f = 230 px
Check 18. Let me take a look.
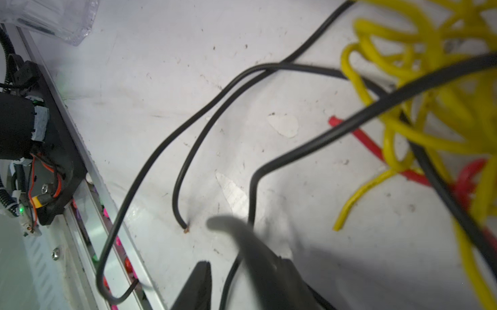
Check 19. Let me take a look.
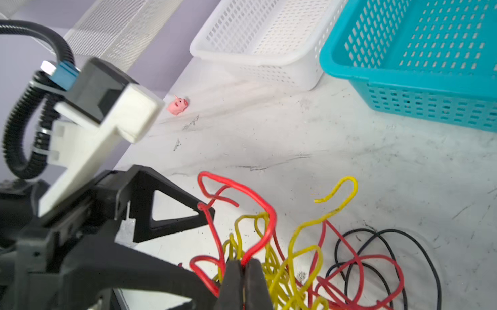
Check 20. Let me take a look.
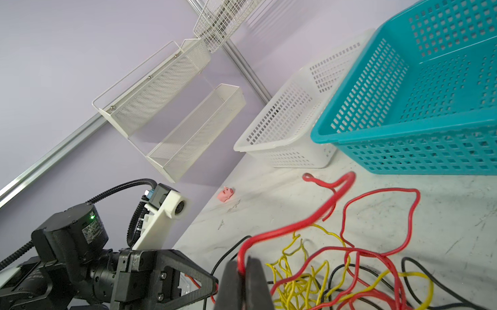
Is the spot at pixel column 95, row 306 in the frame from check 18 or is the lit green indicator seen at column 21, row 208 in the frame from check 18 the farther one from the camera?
the lit green indicator seen at column 21, row 208 in the frame from check 18

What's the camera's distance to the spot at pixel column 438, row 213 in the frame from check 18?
88 mm

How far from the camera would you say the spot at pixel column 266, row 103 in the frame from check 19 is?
403 mm

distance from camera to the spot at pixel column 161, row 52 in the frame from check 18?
166 mm

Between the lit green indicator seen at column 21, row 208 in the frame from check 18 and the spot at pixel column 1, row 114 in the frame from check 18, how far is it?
85 mm

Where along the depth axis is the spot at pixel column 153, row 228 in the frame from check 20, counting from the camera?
298 mm

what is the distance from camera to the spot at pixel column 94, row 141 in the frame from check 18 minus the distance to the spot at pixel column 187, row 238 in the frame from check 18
56 mm

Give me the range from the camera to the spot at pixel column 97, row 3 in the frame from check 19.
458 mm

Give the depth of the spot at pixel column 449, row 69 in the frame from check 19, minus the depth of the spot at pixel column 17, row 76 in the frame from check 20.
-278 mm

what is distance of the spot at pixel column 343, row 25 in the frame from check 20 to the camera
553 mm

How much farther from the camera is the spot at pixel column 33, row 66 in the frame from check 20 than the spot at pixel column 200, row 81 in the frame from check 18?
421 mm

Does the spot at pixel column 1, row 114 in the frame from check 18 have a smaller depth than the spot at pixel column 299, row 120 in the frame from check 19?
yes

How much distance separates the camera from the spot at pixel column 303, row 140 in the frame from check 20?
380 mm

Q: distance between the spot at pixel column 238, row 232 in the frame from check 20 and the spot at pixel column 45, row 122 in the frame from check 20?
573 mm

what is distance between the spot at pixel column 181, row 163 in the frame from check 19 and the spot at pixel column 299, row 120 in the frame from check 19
241 mm

